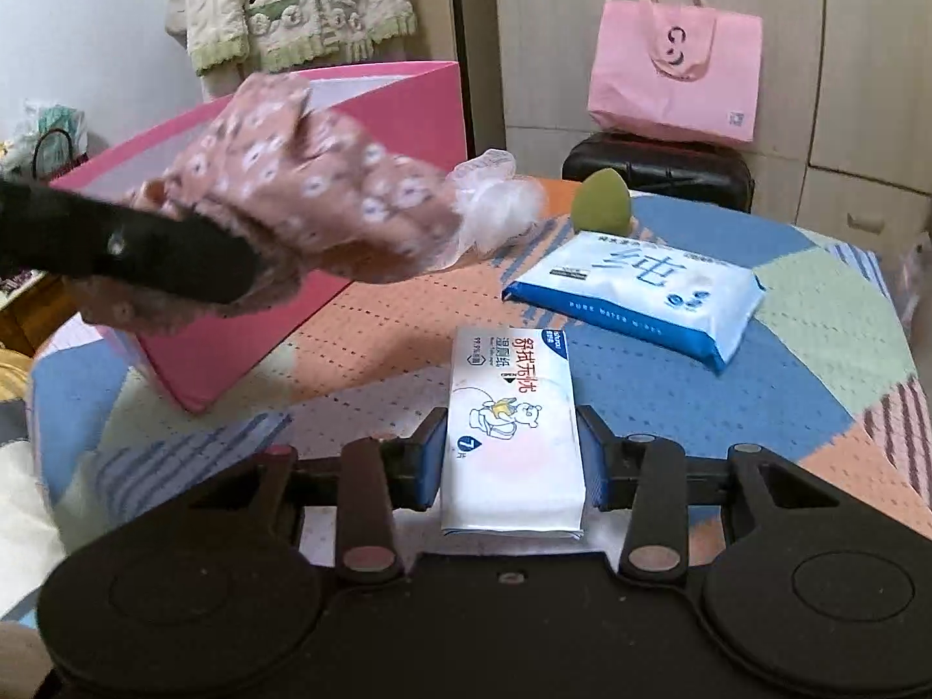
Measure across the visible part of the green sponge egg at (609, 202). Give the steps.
Real size ≈ 3.9 cm
Endpoints: (572, 202), (631, 202)
Size in the image = 631 − 572 = 59 px
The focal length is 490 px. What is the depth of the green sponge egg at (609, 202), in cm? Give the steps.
Depth = focal length × real size ÷ size in the image = 490 × 3.9 ÷ 59 = 32.4 cm
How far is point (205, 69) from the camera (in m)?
0.734
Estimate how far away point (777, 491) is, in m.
0.077
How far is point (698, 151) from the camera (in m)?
0.830
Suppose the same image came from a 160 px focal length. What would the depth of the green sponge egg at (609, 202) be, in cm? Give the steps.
Depth = focal length × real size ÷ size in the image = 160 × 3.9 ÷ 59 = 10.6 cm
